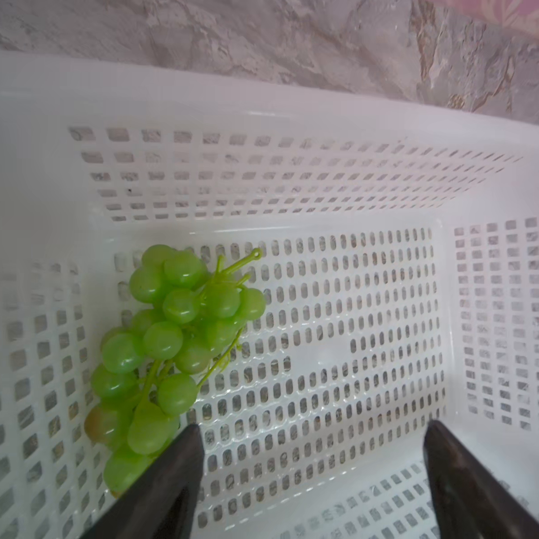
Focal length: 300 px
I need to move sideways to line up with the white basket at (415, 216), and the move is 92 millimeters right.
In the pointing direction, the distance still to close between the jaws and the white basket is 202 millimeters.
